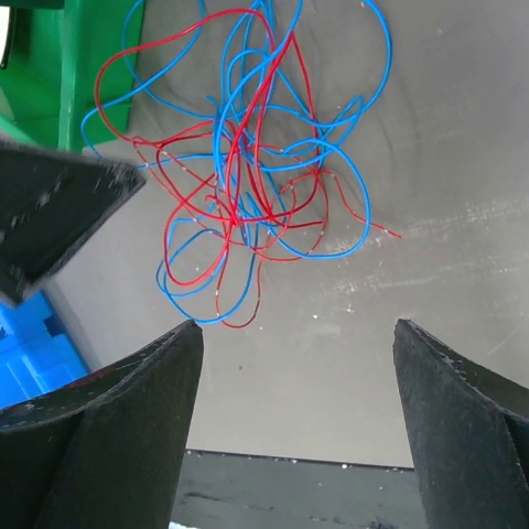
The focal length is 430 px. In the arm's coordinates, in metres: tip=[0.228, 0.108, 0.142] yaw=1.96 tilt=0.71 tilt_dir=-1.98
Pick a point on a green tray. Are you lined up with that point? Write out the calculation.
Green tray: pixel (38, 98)
Going straight down, the gripper lands at: (414, 230)
Offset right in the picture ~ -0.305 m
Offset up in the picture ~ 0.068 m
Picture right, in the arm's axes = (cos(yaw), sin(yaw)) = (cos(1.96), sin(1.96)) = (-0.379, 0.925)
Picture up, in the arm's axes = (-sin(yaw), cos(yaw)) = (-0.925, -0.379)
Move = offset right * picture right + offset up * picture up = -0.305 * (-0.379, 0.925) + 0.068 * (-0.925, -0.379) = (0.053, -0.308) m
Goal = tip + move = (0.228, 0.108) + (0.053, -0.308) = (0.281, -0.200) m
Distance to move = sqrt(0.053**2 + (-0.308)**2) = 0.313 m
Lined up (within 0.02 m)? 0.313 >= 0.02, so no
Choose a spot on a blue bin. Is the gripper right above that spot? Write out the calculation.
Blue bin: pixel (35, 358)
Going straight down, the gripper lands at: (414, 230)
Offset right in the picture ~ -0.391 m
Offset up in the picture ~ -0.203 m
Picture right, in the arm's axes = (cos(yaw), sin(yaw)) = (cos(1.96), sin(1.96)) = (-0.379, 0.925)
Picture up, in the arm's axes = (-sin(yaw), cos(yaw)) = (-0.925, -0.379)
Move = offset right * picture right + offset up * picture up = -0.391 * (-0.379, 0.925) + (-0.203) * (-0.925, -0.379) = (0.336, -0.285) m
Goal = tip + move = (0.228, 0.108) + (0.336, -0.285) = (0.564, -0.177) m
Distance to move = sqrt(0.336**2 + (-0.285)**2) = 0.441 m
Lined up (within 0.02 m)? 0.441 >= 0.02, so no
